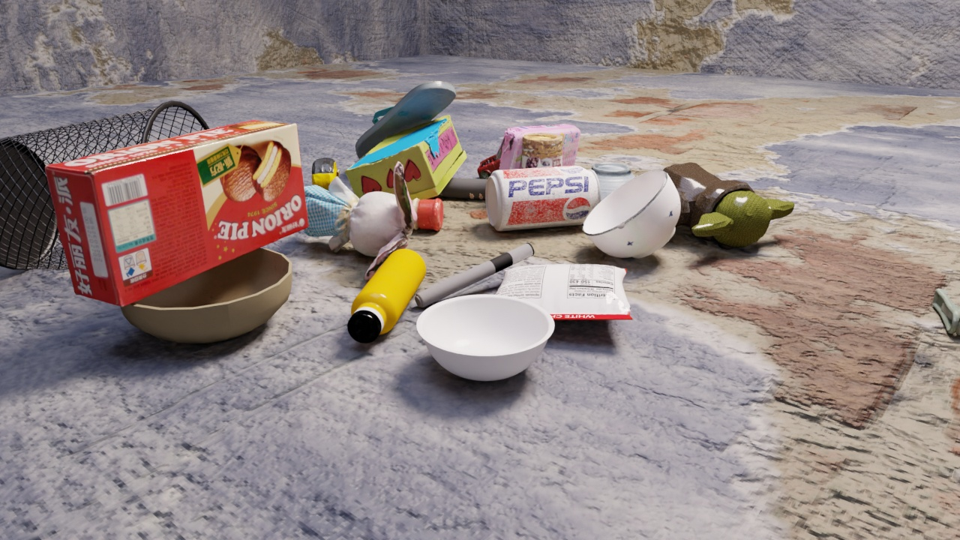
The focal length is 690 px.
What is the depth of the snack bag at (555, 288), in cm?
66.3
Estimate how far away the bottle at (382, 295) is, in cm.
64.9
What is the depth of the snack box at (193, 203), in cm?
63.6
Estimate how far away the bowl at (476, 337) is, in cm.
55.9
